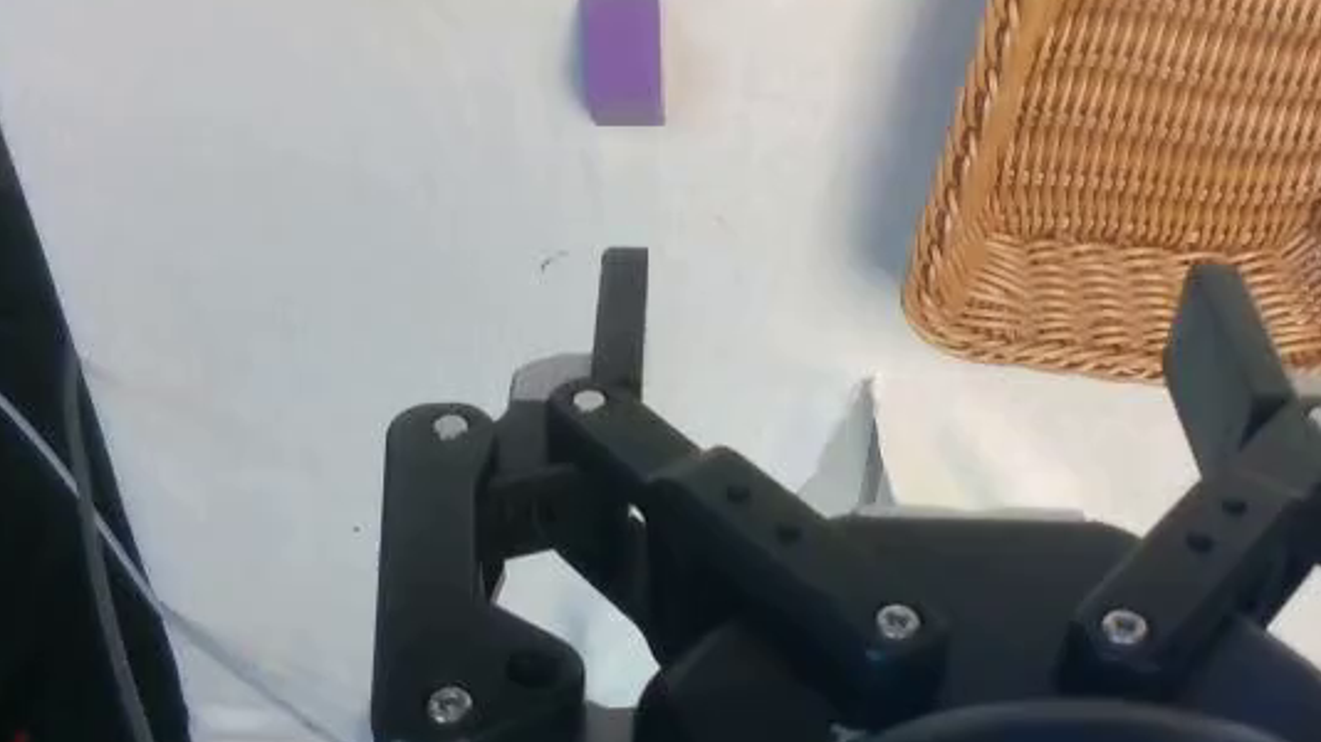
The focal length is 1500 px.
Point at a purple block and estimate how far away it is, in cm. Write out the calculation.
Location: (619, 13)
Edges: (583, 57), (660, 54)
Apparent size = √((660 - 583)² + (57 - 54)²) = 77 px
Actual size ≈ 2.9 cm
Distance from the camera = focal length × actual size / apparent size = 1500 × 2.9 / 77 = 56.5 cm
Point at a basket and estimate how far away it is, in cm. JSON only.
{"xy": [1228, 75], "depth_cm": 55.9}
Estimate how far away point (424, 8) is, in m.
0.573
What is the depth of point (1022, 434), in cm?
71.4
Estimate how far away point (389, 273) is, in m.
0.665
